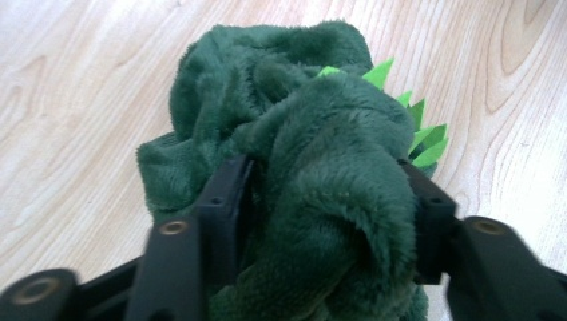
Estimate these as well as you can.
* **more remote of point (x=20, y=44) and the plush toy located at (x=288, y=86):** point (x=20, y=44)
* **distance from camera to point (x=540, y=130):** 17.0 cm
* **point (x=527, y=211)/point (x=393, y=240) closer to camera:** point (x=393, y=240)
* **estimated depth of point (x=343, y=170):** 6.8 cm
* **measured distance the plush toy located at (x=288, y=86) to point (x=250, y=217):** 4.5 cm
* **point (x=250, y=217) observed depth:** 9.2 cm
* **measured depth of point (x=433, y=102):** 17.6 cm
